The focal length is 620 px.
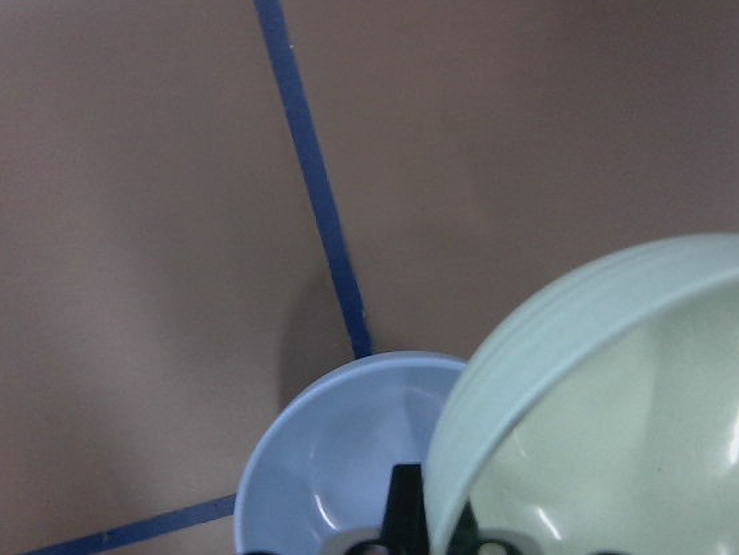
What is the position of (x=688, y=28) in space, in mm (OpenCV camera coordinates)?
(134, -104, 258)

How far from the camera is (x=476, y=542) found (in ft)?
0.381

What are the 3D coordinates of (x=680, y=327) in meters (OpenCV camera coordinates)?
(0.080, 0.013, 0.158)

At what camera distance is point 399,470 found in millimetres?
153

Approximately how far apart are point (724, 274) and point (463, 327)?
17.0 cm

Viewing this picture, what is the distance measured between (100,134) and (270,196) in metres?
0.073

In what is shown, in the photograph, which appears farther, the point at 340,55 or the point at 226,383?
the point at 226,383

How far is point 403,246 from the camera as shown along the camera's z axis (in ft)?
0.891

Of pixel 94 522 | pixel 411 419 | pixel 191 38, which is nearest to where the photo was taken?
pixel 191 38

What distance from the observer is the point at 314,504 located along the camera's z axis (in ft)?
0.901

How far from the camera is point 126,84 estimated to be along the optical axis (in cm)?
25.2

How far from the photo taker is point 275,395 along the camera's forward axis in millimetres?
283

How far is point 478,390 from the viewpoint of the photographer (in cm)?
13.7

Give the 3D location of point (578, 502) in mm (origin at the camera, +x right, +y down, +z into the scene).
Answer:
(59, 63, 173)

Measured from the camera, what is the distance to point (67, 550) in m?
0.294

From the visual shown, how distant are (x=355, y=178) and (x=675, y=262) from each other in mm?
160

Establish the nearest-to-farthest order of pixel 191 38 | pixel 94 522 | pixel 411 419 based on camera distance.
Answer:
pixel 191 38 < pixel 411 419 < pixel 94 522

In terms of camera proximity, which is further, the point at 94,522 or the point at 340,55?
the point at 94,522

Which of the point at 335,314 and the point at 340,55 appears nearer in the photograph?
the point at 340,55

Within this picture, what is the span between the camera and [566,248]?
275 millimetres

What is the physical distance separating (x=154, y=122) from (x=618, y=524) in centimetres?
22.3

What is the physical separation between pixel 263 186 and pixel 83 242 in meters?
0.080

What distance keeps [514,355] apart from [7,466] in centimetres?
25.9
